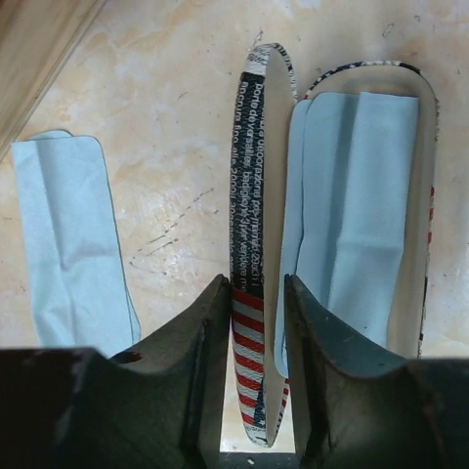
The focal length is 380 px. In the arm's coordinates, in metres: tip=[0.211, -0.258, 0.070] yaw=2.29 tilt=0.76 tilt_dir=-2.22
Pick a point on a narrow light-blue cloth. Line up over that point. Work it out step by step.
Narrow light-blue cloth: at (81, 305)
Where the gripper would land: (257, 284)
Error right in the picture ≈ -0.121 m
Error up in the picture ≈ -0.034 m
Picture right, in the arm's axes = (cos(yaw), sin(yaw)) = (cos(2.29), sin(2.29)) = (-0.659, 0.752)
Picture up, in the arm's axes = (-sin(yaw), cos(yaw)) = (-0.752, -0.659)
Move = error right × picture right + error up × picture up = -0.121 × (-0.659, 0.752) + (-0.034) × (-0.752, -0.659) = (0.105, -0.069) m
Goal = tip + move = (0.211, -0.258) + (0.105, -0.069) = (0.316, -0.327) m
Distance to move = √(0.105² + (-0.069)²) = 0.126 m
Lined up before moving (within 0.02 m)? 0.126 ≥ 0.02, so no
